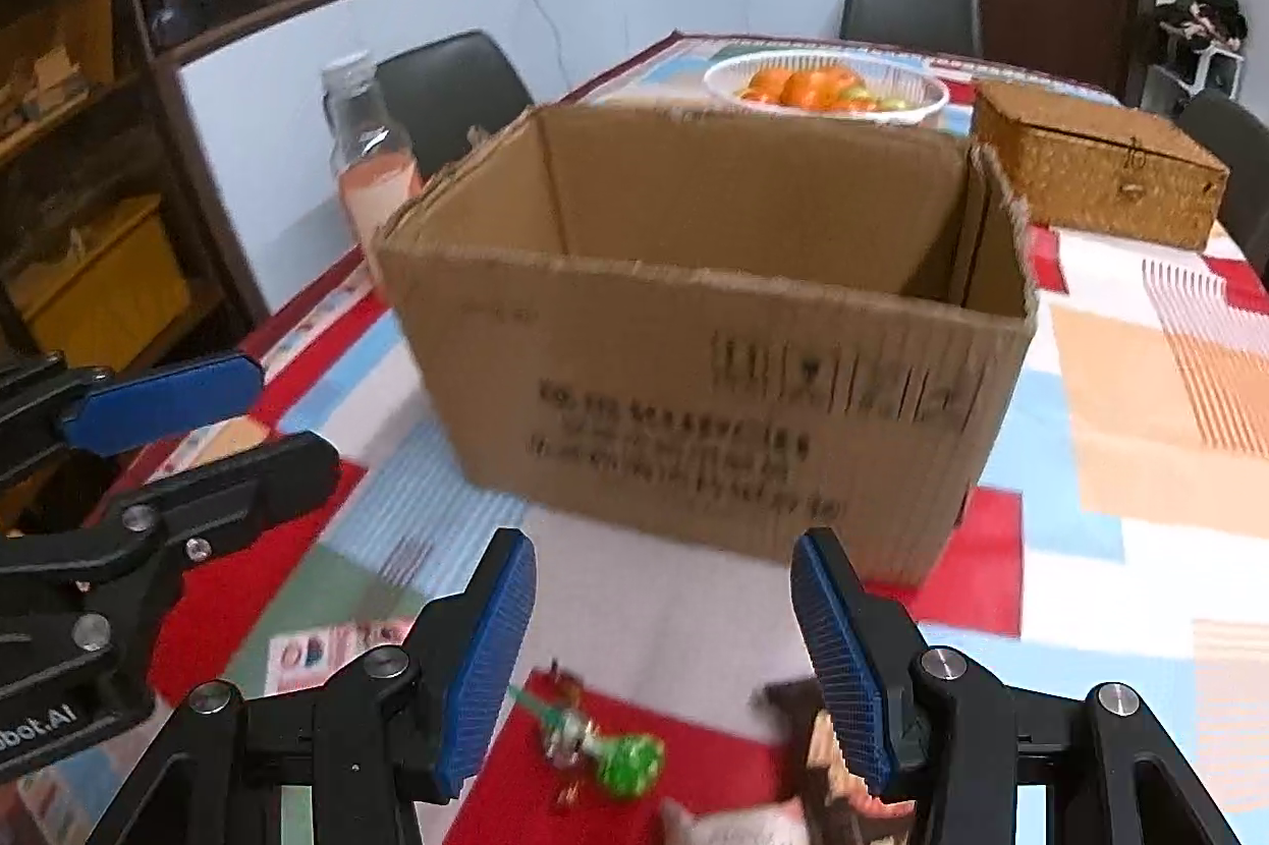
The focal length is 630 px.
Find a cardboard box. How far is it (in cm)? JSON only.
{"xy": [735, 331], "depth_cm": 18.1}
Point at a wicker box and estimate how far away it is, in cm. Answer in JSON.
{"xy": [1092, 166], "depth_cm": 43.2}
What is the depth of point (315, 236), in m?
1.015
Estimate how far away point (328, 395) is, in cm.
38.4
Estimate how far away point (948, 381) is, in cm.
16.6
